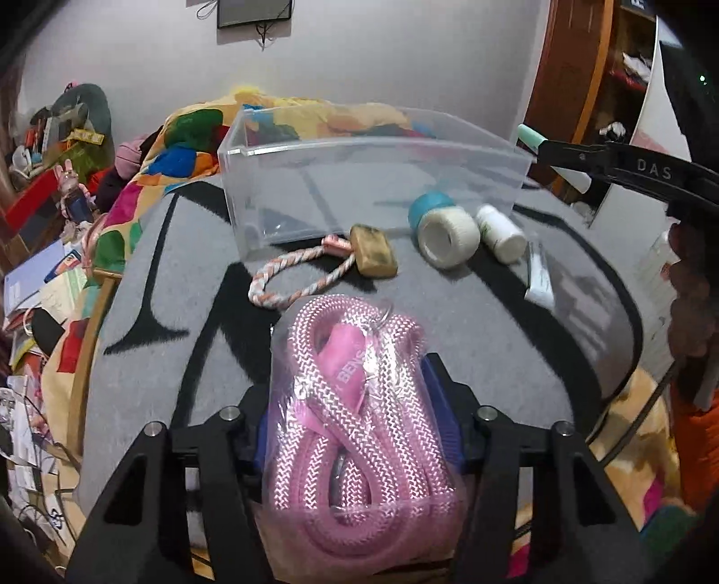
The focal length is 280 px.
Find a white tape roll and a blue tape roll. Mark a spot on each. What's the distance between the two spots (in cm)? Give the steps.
White tape roll: at (448, 234), depth ≈ 16.8 cm
Blue tape roll: at (435, 199), depth ≈ 18.3 cm
Difference in the image plane ≈ 2.9 cm
Depth difference = 18.3 − 16.8 = 1.5 cm
Distance = √(difference in the image plane² + depth difference²) = √(2.9² + 1.5²) = 3.3 cm
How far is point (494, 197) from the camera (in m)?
0.218
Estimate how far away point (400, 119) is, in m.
0.286
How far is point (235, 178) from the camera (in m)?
0.140
